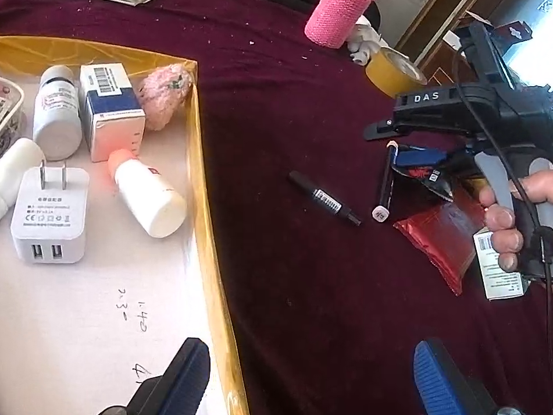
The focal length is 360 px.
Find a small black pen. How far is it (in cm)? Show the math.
Location: (324, 197)
Edge pixels: (289, 173), (360, 225)
Size in the image = sqrt((360 - 289)**2 + (225 - 173)**2) = 88 px
Physical size ~ 7.0 cm
Depth = focal length * physical size / size in the image = 360 * 7.0 / 88 = 28.6 cm
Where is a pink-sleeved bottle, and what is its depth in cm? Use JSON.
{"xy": [342, 4], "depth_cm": 49.5}
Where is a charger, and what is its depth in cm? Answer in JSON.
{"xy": [47, 220], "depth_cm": 13.5}
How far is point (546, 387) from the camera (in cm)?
28.9
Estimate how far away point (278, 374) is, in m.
0.18
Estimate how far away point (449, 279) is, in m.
0.29
